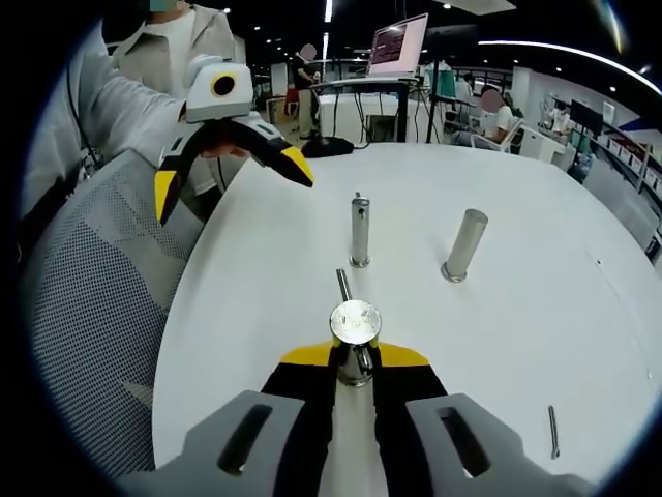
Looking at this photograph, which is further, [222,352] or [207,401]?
[222,352]

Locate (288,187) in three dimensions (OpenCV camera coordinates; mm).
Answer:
(-86, -96, 320)

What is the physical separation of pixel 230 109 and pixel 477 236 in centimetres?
26.7

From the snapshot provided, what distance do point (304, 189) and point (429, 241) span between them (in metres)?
0.192

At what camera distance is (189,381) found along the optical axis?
0.112m

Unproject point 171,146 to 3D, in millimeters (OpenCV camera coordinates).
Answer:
(-165, -99, 142)

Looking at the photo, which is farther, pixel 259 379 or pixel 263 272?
pixel 263 272

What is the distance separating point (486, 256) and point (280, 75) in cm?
600.1

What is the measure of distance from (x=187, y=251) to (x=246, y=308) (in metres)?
0.139

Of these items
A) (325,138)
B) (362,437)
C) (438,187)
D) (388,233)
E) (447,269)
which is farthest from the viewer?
(325,138)

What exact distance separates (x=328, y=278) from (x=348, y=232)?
65 millimetres

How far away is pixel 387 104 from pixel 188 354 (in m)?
2.137

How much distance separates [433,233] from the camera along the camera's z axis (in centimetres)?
22.9

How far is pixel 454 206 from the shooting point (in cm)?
27.2

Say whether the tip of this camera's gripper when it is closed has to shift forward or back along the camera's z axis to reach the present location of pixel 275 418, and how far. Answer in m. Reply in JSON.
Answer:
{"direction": "back", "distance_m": 0.079}

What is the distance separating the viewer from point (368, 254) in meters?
0.209

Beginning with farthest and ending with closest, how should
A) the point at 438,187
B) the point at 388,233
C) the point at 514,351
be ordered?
1. the point at 438,187
2. the point at 388,233
3. the point at 514,351

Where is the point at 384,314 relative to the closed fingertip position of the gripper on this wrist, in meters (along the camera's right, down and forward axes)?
(0.026, -0.013, 0.035)

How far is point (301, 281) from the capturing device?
0.610 ft

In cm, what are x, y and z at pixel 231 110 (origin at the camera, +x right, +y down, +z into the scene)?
(-12.2, -15.2, 17.9)

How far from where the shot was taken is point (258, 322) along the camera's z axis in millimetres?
156

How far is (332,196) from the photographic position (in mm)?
294

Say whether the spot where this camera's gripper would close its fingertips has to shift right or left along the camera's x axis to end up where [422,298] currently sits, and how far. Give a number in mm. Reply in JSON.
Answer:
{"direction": "right", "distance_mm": 60}

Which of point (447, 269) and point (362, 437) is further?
point (447, 269)

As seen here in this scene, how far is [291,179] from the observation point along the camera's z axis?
202mm

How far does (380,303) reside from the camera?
6.58 inches

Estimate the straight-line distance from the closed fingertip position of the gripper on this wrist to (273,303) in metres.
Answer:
0.077
